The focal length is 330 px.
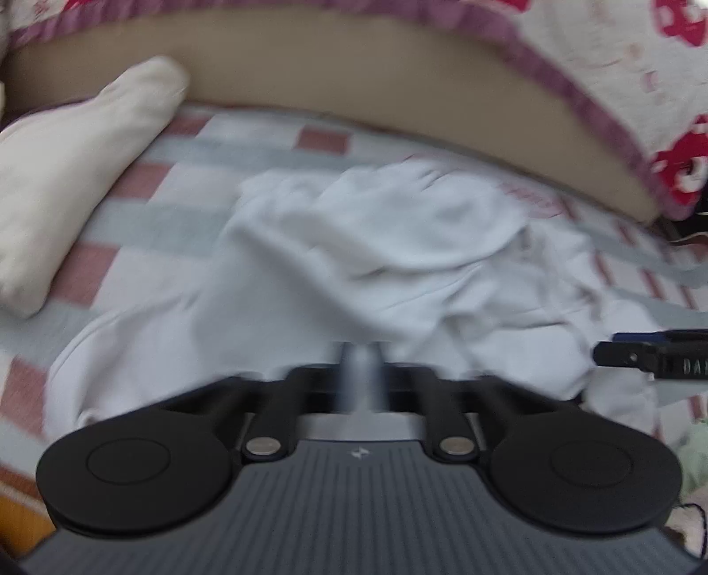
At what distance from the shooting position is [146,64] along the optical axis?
1.037ft

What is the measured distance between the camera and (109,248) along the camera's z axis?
0.769ft

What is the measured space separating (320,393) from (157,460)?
0.05m

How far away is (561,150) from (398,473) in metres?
0.61

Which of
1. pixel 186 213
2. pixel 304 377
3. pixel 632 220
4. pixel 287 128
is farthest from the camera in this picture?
pixel 632 220

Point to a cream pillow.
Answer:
(67,185)

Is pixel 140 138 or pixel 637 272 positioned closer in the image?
pixel 140 138

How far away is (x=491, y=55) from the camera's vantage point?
1.195 feet

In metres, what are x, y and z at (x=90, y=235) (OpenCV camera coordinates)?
(-0.256, -0.040, 0.236)

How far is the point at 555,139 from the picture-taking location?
18.05 inches

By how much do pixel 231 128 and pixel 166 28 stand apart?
0.700 ft

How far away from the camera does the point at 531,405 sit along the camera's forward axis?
0.248ft

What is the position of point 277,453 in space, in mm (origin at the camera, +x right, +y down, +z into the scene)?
(-17, 36, 59)

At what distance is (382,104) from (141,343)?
17.19 inches

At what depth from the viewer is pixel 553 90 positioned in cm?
38.8

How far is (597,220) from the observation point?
50.4 centimetres

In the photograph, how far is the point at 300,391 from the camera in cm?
8.5

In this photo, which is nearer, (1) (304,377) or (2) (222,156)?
(1) (304,377)
